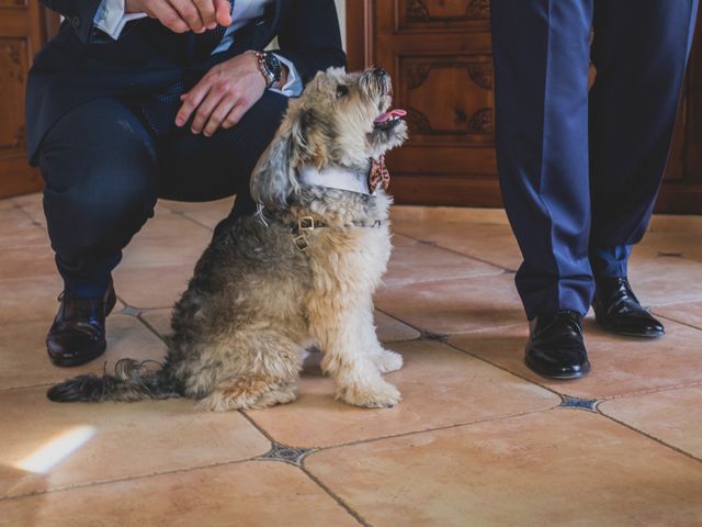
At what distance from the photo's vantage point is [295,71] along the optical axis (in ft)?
8.10

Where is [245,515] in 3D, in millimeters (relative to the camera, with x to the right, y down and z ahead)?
(-162, 386, 1458)

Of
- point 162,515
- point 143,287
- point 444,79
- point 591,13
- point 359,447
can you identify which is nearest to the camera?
point 162,515

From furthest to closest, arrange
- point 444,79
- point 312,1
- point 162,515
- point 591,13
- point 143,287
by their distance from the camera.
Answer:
point 444,79, point 143,287, point 312,1, point 591,13, point 162,515

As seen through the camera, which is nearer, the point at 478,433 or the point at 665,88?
the point at 478,433

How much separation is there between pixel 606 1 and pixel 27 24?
3.95m

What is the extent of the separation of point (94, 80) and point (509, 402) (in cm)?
125

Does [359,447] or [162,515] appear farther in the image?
[359,447]

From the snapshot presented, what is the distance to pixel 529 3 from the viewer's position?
208cm

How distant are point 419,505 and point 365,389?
0.47m

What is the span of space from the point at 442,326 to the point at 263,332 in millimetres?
722

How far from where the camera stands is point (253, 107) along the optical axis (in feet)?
7.73

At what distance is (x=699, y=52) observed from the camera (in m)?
3.85

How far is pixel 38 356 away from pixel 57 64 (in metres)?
0.72

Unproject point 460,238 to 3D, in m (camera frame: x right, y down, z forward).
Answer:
(0.44, -0.10, 3.83)

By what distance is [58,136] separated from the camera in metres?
2.26

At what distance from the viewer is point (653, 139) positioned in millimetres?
2381

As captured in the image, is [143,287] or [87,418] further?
[143,287]

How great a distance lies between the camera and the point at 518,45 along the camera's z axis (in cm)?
214

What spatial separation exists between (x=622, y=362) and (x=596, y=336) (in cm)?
22

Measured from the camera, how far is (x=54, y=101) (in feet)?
7.54

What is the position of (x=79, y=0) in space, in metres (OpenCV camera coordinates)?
(-0.60, -0.58, 2.09)

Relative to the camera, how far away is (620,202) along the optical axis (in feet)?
8.09
